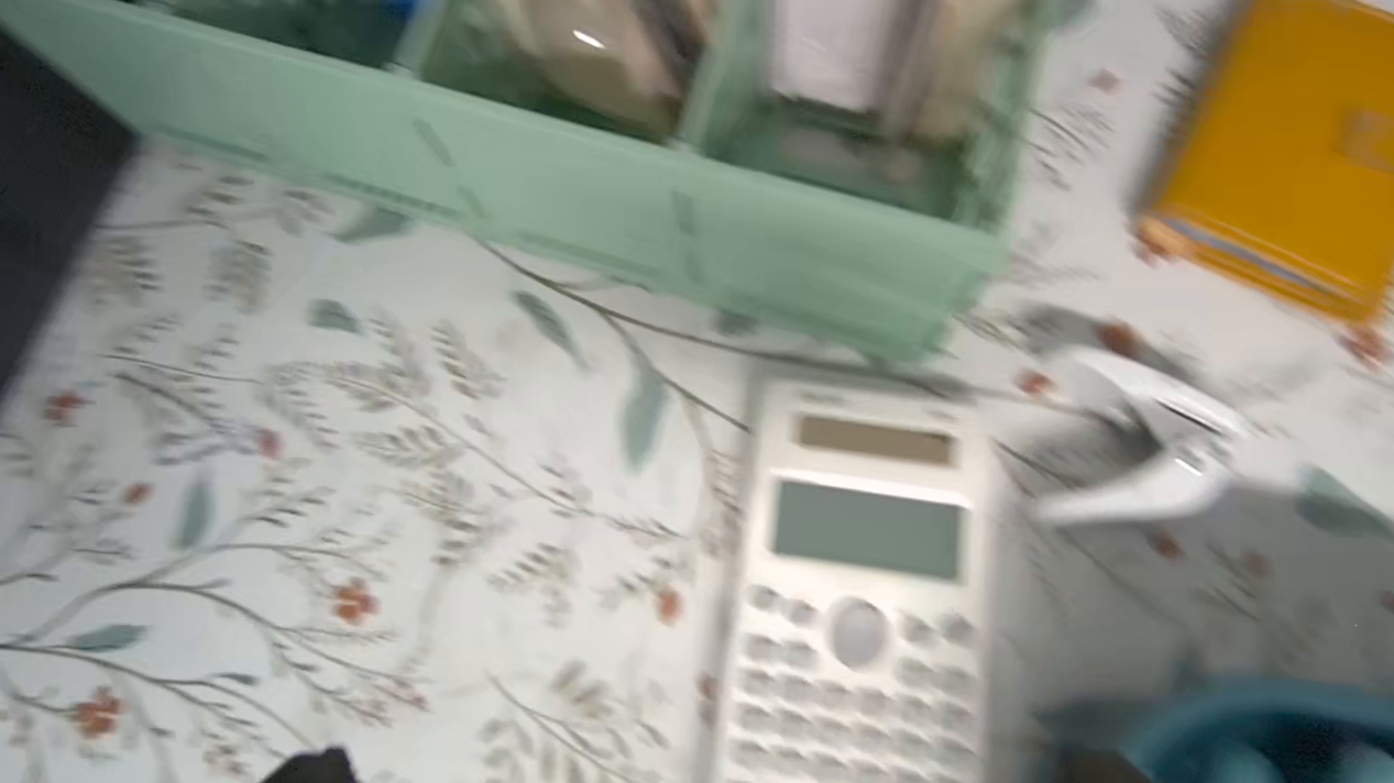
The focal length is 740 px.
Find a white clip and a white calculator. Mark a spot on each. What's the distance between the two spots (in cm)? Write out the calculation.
White clip: at (1197, 470), depth ≈ 21.9 cm
White calculator: at (854, 714), depth ≈ 21.5 cm
Gap in the image plane ≈ 12.2 cm
Depth gap = 21.9 - 21.5 = 0.4 cm
Total distance = √(gap in the image plane² + depth gap²) = √(12.2² + 0.4²) = 12.2 cm
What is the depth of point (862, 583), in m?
0.225
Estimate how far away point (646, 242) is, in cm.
23.3
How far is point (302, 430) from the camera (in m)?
0.266
